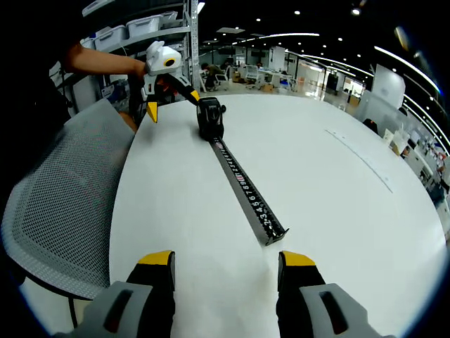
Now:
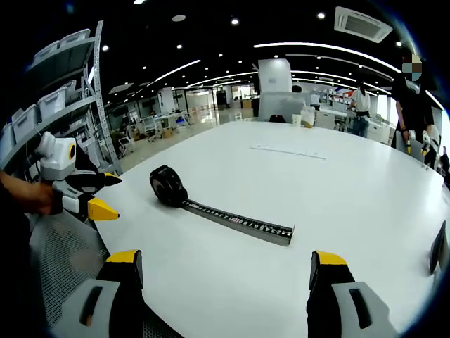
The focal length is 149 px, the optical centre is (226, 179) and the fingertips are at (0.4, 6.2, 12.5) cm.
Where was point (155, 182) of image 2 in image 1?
[198, 108]
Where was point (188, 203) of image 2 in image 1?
[217, 140]
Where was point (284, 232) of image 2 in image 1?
[271, 228]
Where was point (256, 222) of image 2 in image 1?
[256, 195]
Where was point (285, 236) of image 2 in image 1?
[269, 233]
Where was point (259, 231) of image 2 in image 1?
[249, 205]
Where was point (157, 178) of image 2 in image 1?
[200, 105]
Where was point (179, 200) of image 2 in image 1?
[212, 135]
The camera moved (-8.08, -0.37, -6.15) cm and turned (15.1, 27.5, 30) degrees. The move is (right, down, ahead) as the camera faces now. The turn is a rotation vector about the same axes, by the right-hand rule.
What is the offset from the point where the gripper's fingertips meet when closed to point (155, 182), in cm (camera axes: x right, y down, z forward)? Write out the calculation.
Match in image 1: (198, 108)
Lens distortion: small
With the camera's turn undone = (198, 108) rotated by (-15.1, -27.5, -30) degrees = (87, 186)
Shift in x = 87 - 155 = -68 px
Pixels from centre = 87 - 226 = -139 px
Depth = (focal length * move right - pixels from centre * move ahead) / shift = (149 * (-8.08) - (-139) * (-6.15)) / (-68) = (-1203.92 - 854.85) / (-68) = -2058.77 / (-68) = 30.3 cm
Right of the camera: about -15.7 cm
Down from the camera: about 0.5 cm
Offset = (right, down, depth) - fingertips = (-15.7, 0.5, 30.3) - (0.4, 6.2, 12.5) = (-16.1, -5.7, 17.8) cm
Between the fingers? no
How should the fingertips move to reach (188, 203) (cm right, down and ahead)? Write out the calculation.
Match in image 1: (217, 140)
Lens distortion: small
With the camera's turn undone = (217, 140) rotated by (-15.1, -27.5, -30) degrees = (130, 208)
Shift in x = 130 - 188 = -58 px
Pixels from centre = 130 - 226 = -96 px
Depth = (focal length * move right - pixels from centre * move ahead) / shift = (149 * (-8.08) - (-96) * (-6.15)) / (-58) = (-1203.92 - 590.4) / (-58) = -1794.32 / (-58) = 30.9 cm
Right of the camera: about -8.3 cm
Down from the camera: about 5.0 cm
Offset = (right, down, depth) - fingertips = (-8.3, 5.0, 30.9) - (0.4, 6.2, 12.5) = (-8.7, -1.2, 18.4) cm
Between the fingers? no
